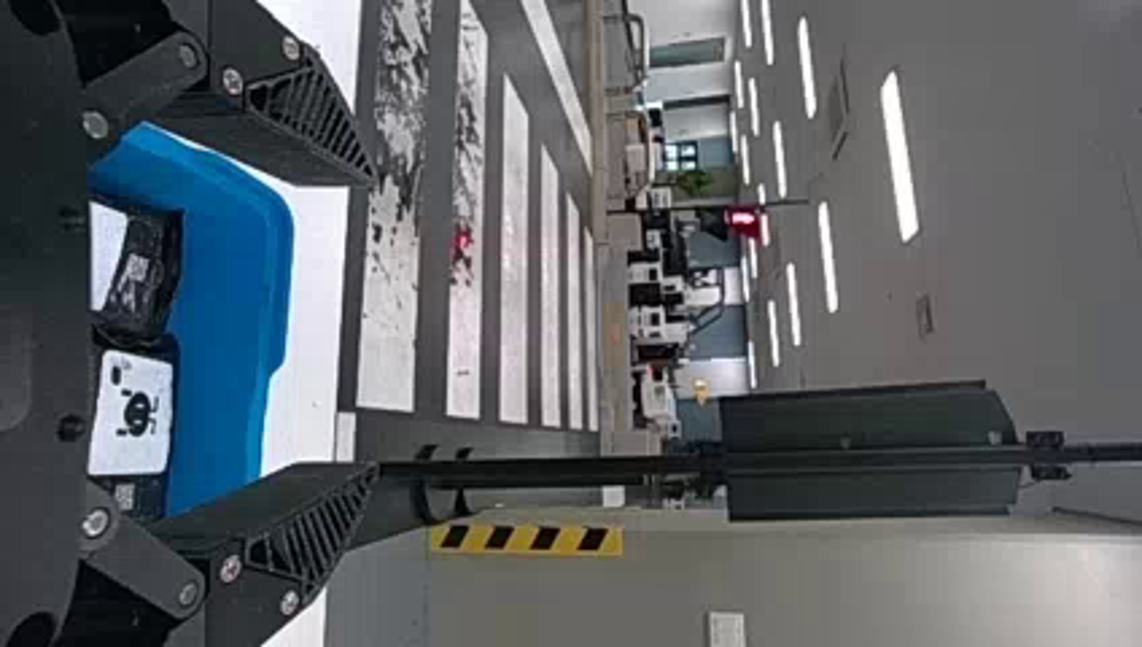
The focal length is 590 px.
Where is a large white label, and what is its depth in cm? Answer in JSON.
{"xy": [136, 378], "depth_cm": 32.9}
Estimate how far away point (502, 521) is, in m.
2.438
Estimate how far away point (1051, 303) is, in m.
2.481
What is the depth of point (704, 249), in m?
7.466
